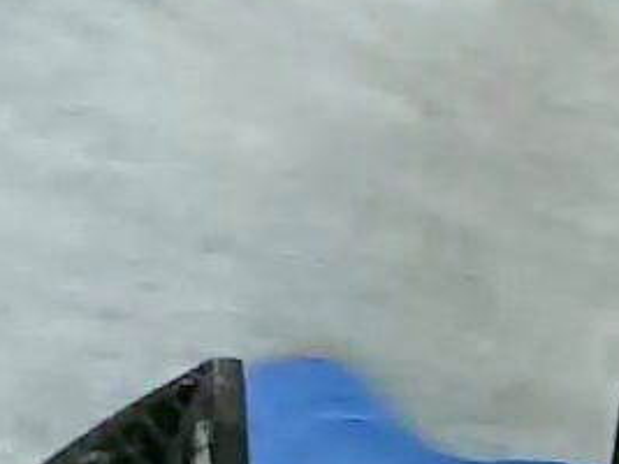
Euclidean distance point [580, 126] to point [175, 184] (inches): 4.3
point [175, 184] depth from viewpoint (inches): 9.6
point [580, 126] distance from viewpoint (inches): 10.9
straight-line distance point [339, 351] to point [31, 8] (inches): 4.2
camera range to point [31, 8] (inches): 9.2
